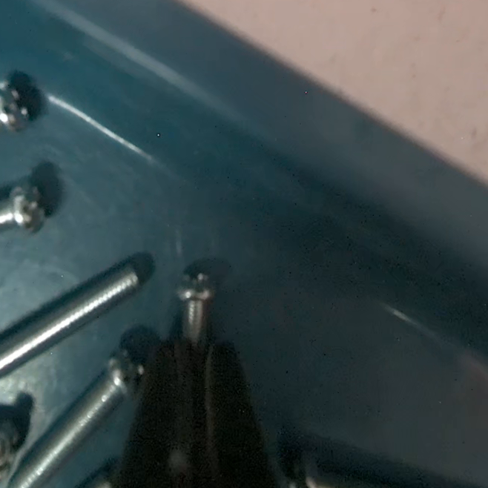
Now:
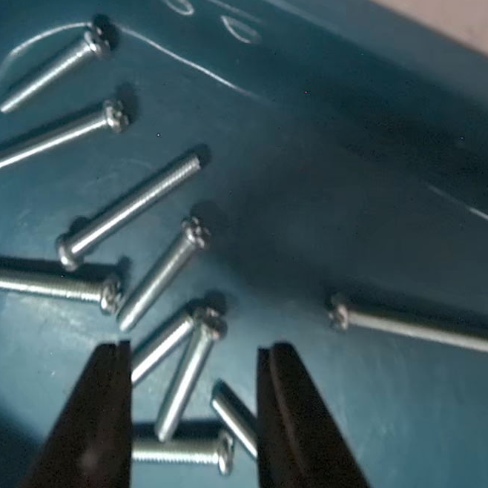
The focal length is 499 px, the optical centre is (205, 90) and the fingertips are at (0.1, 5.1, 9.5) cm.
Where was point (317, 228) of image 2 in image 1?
[280, 372]
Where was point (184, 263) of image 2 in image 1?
[107, 415]
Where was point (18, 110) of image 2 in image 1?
out of view
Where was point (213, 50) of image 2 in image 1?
[164, 134]
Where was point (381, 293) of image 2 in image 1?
[356, 456]
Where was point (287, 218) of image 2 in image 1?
[244, 358]
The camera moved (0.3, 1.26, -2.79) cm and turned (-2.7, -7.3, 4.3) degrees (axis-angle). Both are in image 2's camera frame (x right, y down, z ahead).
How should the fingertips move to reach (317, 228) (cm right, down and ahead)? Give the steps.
In image 1: (280, 372)
Lens distortion: small
Corrected for the turn = (280, 372) rotated by (2.7, 7.3, -4.3) degrees = (364, 341)
Parallax in y = 341 - 228 = 113 px
Pixels from centre = 341 - 90 = 251 px
Depth = (focal length × move down - pixels from centre × move ahead) / parallax = (499 × 1.26 - 251 × (-2.79)) / 113 = (628.74 - (-700.29)) / 113 = 1329.03 / 113 = 11.8 cm
Right of the camera ≈ 2.6 cm
Down from the camera ≈ 3.0 cm
From the fingertips = (right, down, depth) - fingertips = (2.6, 3.0, 11.8) - (0.1, 5.1, 9.5) = (2.5, -2.1, 2.3) cm
Would closing now pinch that exact spot? no
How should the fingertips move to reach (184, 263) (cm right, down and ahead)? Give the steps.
In image 1: (107, 415)
Lens distortion: small
Corrected for the turn = (107, 415) rotated by (2.7, 7.3, -4.3) degrees = (196, 382)
Parallax in y = 382 - 263 = 119 px
Pixels from centre = 382 - 90 = 292 px
Depth = (focal length × move down - pixels from centre × move ahead) / parallax = (499 × 1.26 - 292 × (-2.79)) / 119 = (628.74 - (-814.68)) / 119 = 1443.42 / 119 = 12.1 cm
Right of the camera ≈ -0.5 cm
Down from the camera ≈ 3.9 cm
From the fingertips = (right, down, depth) - fingertips = (-0.5, 3.9, 12.1) - (0.1, 5.1, 9.5) = (-0.6, -1.2, 2.6) cm
Would closing now pinch that exact spot? no
